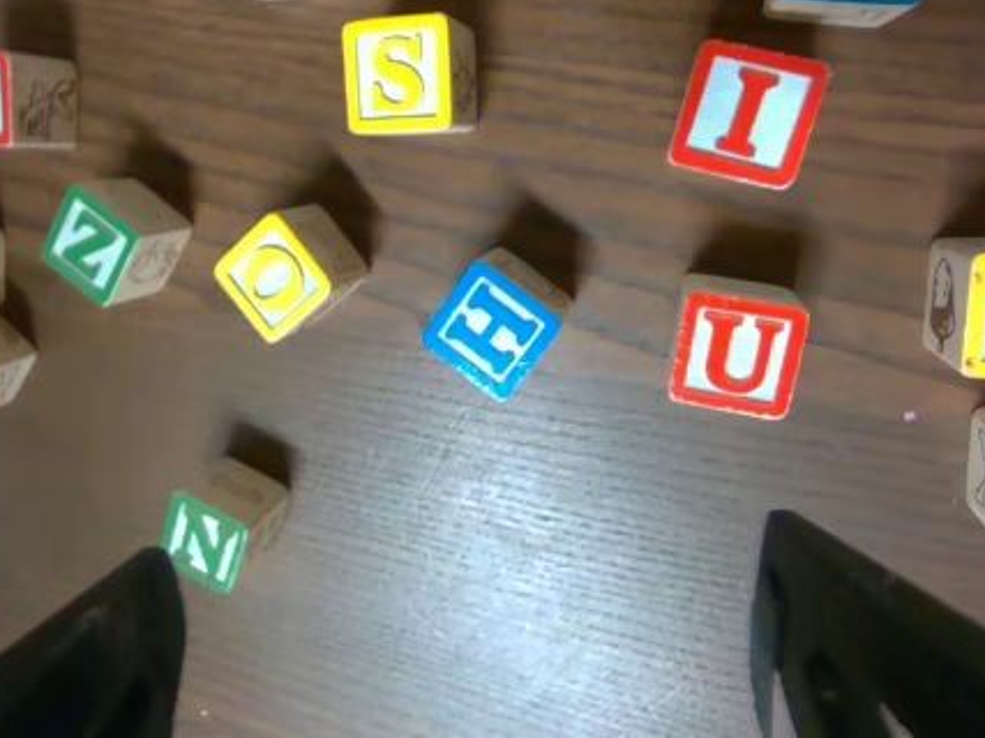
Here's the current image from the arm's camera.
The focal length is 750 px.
If the image were rotated 180 degrees in its own plane, which side of the green-faced cube seen at column 121, row 234 would the blue-framed block seen at column 490, row 330 be on, left or right?

left

Facing the camera, which way do I nudge the yellow block seen at column 397, row 47 so it gets nearer the green-faced cube seen at column 121, row 234, my left or right?

right

